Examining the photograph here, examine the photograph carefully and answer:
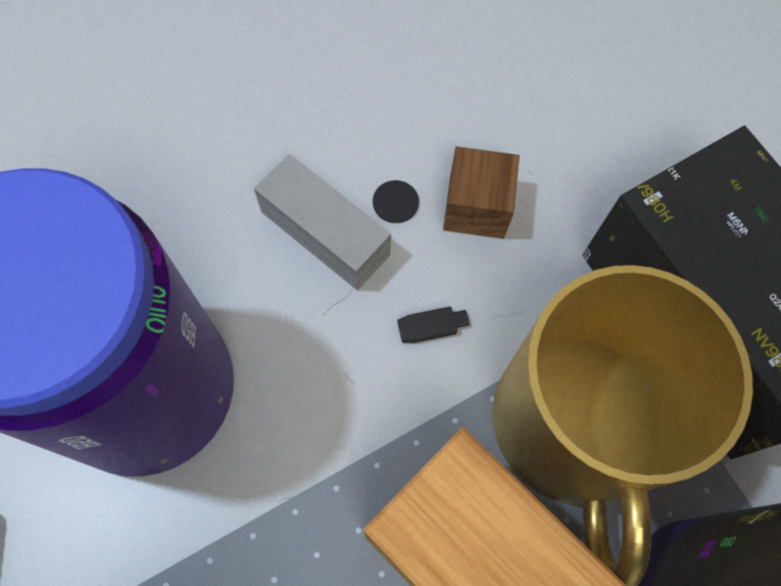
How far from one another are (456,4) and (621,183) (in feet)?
0.472

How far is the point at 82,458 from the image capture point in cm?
30.0

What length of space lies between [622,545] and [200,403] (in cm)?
17.2

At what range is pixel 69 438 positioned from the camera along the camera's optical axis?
25.9 centimetres

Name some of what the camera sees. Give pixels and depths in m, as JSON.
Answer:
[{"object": "block", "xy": [323, 221], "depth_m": 0.376}, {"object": "mug", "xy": [622, 399], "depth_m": 0.372}]

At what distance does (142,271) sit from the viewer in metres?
0.239

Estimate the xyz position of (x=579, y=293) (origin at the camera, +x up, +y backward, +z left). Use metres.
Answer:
(0.000, -0.308, -0.075)

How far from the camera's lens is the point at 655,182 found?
33.9 centimetres

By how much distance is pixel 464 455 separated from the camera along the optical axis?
0.285 metres

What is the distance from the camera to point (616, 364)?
37.8 centimetres

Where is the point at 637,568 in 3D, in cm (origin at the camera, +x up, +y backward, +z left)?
(-9.8, -27.8, -8.8)

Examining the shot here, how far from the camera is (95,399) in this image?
0.242 m

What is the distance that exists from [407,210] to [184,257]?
118 mm

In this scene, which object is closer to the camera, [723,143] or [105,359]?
[105,359]

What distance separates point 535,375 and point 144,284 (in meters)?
0.139

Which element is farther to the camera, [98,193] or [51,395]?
[98,193]

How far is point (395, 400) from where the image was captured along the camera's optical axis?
375 mm

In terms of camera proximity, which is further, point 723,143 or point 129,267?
point 723,143
